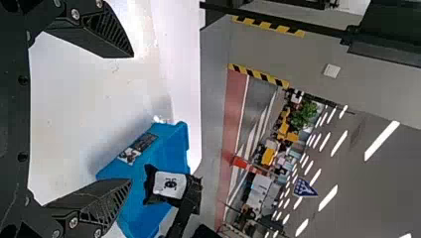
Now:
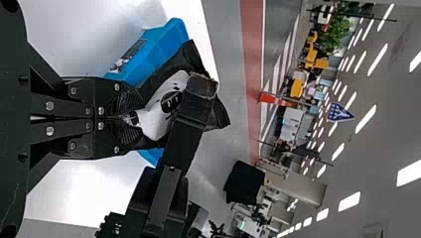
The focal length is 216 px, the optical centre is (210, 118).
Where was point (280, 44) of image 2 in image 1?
[257, 113]
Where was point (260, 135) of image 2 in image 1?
[228, 198]
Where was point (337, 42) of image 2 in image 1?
[306, 120]
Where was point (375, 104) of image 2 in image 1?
[336, 185]
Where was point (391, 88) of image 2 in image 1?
[350, 172]
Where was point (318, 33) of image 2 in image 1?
[290, 109]
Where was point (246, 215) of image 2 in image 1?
out of view
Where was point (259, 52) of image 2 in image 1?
[238, 119]
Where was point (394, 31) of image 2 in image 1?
[353, 121]
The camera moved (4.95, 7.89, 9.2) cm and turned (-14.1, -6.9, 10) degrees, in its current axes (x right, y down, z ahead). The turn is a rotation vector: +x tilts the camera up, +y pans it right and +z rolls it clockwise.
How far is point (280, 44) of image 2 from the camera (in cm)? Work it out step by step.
Match in image 1: (257, 113)
Lens distortion: small
Without the rotation = (257, 113) rotated by (14.1, 6.9, -10) degrees = (281, 46)
Parallax in y = 46 - 44 = 2 px, too small to triangulate
Depth ~ 533.0 cm
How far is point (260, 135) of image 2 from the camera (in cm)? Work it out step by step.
Match in image 1: (228, 198)
Lens distortion: small
Without the rotation = (228, 198) rotated by (14.1, 6.9, -10) degrees = (262, 136)
Parallax in x = 262 - 260 = 2 px, too small to triangulate
Depth ~ 670.4 cm
